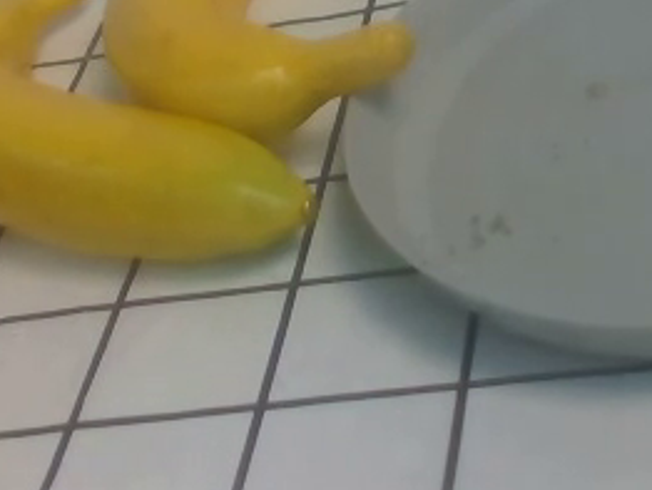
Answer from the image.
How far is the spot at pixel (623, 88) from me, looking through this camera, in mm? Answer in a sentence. The distance between the camera and the spot at pixel (623, 88) comes out to 388 mm.
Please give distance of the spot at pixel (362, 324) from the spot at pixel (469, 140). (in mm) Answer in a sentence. Between the spot at pixel (362, 324) and the spot at pixel (469, 140), the distance is 65 mm.
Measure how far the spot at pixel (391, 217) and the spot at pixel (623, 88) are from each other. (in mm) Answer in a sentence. From the spot at pixel (391, 217) to the spot at pixel (623, 88) it is 73 mm.
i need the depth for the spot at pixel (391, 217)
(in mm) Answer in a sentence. The image puts the spot at pixel (391, 217) at a depth of 369 mm.
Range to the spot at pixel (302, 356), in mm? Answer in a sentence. Looking through the camera, the spot at pixel (302, 356) is about 360 mm away.
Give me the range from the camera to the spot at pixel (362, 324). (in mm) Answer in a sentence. The z-distance from the camera to the spot at pixel (362, 324) is 361 mm.
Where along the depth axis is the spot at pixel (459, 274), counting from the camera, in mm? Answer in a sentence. From the viewpoint of this photo, the spot at pixel (459, 274) is 351 mm away.
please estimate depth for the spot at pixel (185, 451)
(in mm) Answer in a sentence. The camera sees the spot at pixel (185, 451) at a depth of 350 mm.
